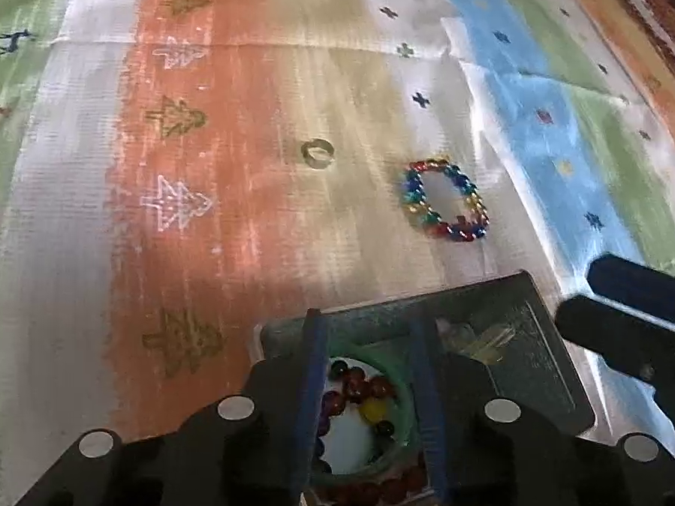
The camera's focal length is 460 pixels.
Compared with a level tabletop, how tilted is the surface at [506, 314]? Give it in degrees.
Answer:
32
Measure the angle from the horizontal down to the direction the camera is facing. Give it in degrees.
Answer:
60
